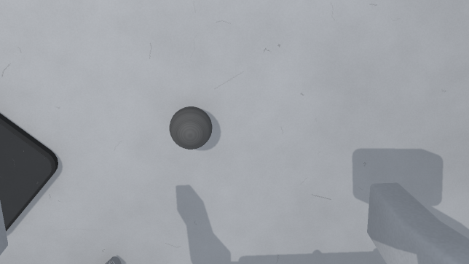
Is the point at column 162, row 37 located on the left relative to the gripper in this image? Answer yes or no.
Yes.
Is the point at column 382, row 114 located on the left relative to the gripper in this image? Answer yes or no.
No.
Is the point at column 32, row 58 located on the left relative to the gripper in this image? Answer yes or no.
Yes.
